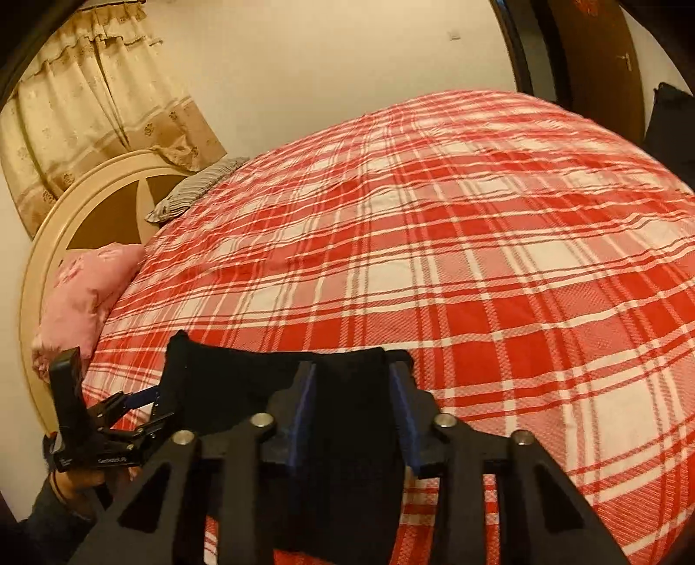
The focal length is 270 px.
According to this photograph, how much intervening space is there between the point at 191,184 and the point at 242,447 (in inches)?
59.64

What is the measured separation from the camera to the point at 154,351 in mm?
343

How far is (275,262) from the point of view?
0.375 meters

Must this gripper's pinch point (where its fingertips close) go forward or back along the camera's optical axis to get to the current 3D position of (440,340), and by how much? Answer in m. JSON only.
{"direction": "forward", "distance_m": 0.061}

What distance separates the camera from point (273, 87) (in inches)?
59.73

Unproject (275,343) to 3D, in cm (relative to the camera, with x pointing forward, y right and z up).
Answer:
(26.5, -7.8, -4.6)

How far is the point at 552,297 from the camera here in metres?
0.168

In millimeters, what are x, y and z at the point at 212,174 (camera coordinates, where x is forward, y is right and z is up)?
(1215, -763, 686)

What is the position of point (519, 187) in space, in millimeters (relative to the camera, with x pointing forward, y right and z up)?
(290, 232, 154)

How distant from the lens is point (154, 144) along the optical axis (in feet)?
3.591

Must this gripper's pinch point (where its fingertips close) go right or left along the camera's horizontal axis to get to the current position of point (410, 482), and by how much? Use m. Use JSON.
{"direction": "right", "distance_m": 0.035}

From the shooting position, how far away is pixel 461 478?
0.166 feet

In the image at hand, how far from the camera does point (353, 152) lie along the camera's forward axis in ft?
2.076

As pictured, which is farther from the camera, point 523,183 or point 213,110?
point 213,110

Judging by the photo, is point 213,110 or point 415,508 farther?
point 213,110

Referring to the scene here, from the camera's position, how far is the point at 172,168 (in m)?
1.207

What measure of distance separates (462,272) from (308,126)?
2129 millimetres

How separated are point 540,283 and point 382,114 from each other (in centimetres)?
116.7

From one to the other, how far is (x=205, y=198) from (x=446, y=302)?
117.2 cm

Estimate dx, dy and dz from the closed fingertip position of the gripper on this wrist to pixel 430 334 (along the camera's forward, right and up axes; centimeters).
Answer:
(6.9, 6.1, 1.0)

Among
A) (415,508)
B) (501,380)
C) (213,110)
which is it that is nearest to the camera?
(415,508)

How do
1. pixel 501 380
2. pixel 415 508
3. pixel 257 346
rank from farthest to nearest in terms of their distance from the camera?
pixel 257 346, pixel 501 380, pixel 415 508

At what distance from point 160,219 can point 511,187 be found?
148.0cm

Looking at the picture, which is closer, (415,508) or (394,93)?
(415,508)

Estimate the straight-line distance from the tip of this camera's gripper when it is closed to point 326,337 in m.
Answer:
0.114

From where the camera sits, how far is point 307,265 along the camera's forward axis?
1.113ft

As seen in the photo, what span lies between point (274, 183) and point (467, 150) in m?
0.518
